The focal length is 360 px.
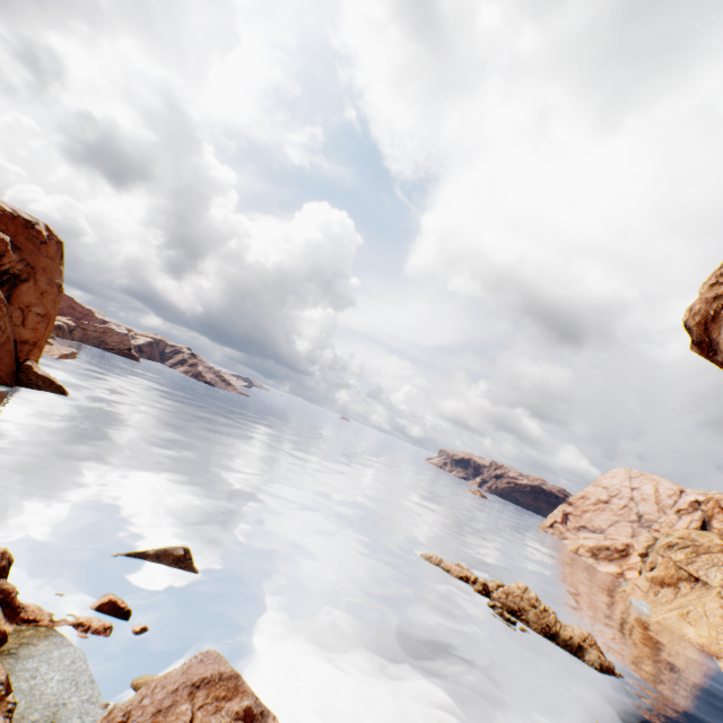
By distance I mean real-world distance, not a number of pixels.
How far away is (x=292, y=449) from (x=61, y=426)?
4265cm

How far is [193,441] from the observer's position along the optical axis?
4769cm

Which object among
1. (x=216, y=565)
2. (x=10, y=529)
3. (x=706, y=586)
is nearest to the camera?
(x=10, y=529)

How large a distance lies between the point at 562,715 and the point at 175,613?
2200 centimetres

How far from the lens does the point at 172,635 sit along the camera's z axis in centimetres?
1510

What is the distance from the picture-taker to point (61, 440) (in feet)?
100

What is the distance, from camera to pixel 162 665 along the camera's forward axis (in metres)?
13.5

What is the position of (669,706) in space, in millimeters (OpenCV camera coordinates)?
(22979, 25762, 26984)

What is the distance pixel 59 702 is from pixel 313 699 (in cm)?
890

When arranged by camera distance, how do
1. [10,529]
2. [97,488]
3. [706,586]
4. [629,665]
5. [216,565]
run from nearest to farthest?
[10,529]
[216,565]
[97,488]
[629,665]
[706,586]

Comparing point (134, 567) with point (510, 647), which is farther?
point (510, 647)

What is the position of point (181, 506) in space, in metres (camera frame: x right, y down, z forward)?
(-13.61, 10.96, 27.30)

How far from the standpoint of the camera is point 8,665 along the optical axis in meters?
10.8

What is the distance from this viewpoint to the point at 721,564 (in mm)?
57281

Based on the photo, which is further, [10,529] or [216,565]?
[216,565]

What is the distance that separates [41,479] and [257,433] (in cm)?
5175

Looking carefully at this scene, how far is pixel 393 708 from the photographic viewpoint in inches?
630

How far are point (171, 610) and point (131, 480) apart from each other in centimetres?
1511

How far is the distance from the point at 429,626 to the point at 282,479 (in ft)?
87.7

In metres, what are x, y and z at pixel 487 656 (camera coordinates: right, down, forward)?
(8.20, 19.24, 23.55)

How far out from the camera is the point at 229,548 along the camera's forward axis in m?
24.0

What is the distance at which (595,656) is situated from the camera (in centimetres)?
2867

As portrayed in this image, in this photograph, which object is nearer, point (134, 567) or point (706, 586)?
point (134, 567)
